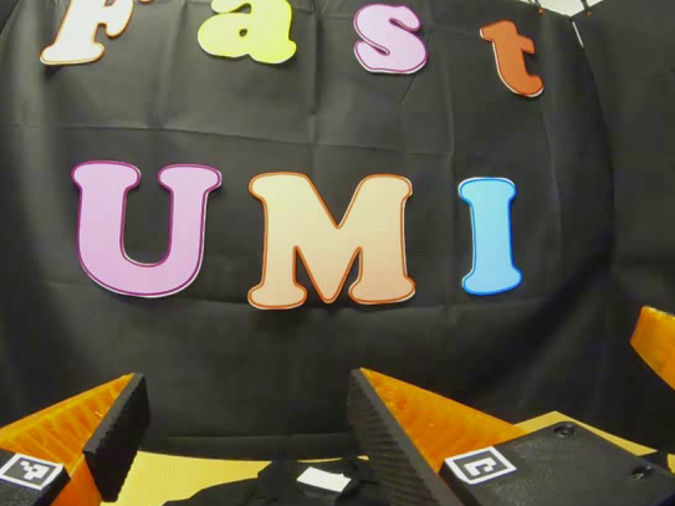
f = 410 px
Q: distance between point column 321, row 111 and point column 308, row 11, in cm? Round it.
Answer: ~32 centimetres
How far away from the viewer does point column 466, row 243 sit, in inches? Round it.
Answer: ~33 inches
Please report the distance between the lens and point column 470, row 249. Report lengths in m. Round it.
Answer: ~0.84 metres
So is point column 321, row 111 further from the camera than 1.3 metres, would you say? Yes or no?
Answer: No
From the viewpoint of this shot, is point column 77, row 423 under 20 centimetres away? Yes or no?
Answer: Yes
